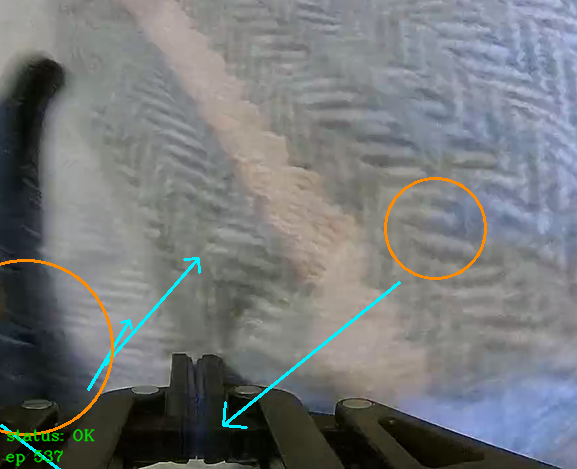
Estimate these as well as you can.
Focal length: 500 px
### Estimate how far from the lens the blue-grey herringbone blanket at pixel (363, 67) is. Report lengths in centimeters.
15.3 centimetres.

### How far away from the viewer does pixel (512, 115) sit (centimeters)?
12.4 centimetres.

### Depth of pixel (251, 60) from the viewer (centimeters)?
17.8 centimetres.

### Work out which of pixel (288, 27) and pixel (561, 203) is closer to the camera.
Pixel (561, 203).

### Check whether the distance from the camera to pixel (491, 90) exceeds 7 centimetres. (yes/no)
Yes.

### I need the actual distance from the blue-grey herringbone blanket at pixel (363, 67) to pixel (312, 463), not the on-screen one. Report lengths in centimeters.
12.2 centimetres.

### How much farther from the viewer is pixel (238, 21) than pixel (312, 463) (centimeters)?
12.0 centimetres.

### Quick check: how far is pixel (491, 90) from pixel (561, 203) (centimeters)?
4.0 centimetres.

